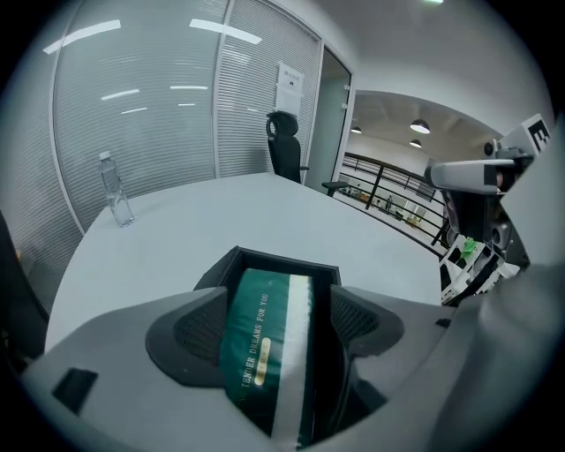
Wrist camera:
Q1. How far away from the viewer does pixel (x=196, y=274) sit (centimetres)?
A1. ~21.0 cm.

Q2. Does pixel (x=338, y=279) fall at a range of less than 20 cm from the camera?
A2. Yes.

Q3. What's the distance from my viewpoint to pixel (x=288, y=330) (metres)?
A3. ~0.086 m.

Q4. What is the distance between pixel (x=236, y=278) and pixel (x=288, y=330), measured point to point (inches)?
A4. ~3.2 in.

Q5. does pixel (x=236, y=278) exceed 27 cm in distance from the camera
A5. No.

